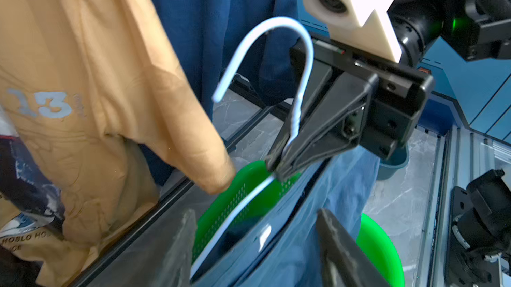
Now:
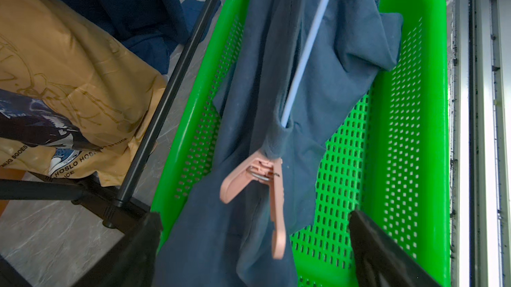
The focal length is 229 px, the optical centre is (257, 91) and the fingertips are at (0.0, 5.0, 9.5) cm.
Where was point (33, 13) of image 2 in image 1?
[114, 158]
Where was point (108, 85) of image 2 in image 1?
[120, 204]
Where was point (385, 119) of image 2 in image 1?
out of view
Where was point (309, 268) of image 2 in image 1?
out of view
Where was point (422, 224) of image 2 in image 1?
out of view
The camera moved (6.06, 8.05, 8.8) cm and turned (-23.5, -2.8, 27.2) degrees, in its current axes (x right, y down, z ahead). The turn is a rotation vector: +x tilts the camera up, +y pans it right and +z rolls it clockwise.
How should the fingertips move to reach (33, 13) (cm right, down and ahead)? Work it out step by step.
In image 1: (114, 158)
Lens distortion: small
With the camera's turn undone = (114, 158) rotated by (23.5, 2.8, -27.2) degrees = (160, 114)
Disparity in x = 160 - 33 = 127 px
Pixels from centre = 160 - 257 = -97 px
Depth = (focal length * move right - pixels from centre * move ahead) / disparity = (229 * 6.06 - (-97) * 8.8) / 127 = (1387.74 - (-853.6)) / 127 = 2241.34 / 127 = 17.6 cm
Right of the camera ~ -17.2 cm
Down from the camera ~ -5.7 cm
Offset = (right, down, depth) - fingertips = (-17.2, -5.7, 17.6) - (0.0, 5.0, 9.5) = (-17.2, -10.7, 8.1) cm
Between the fingers? no
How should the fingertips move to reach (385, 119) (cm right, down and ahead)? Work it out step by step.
In image 1: out of view, so can't triangulate
Depth ~ 28.9 cm
Right of the camera ~ 16.1 cm
Down from the camera ~ 3.2 cm
Offset = (right, down, depth) - fingertips = (16.1, 3.2, 28.9) - (0.0, 5.0, 9.5) = (16.1, -1.8, 19.4) cm
Between the fingers? no
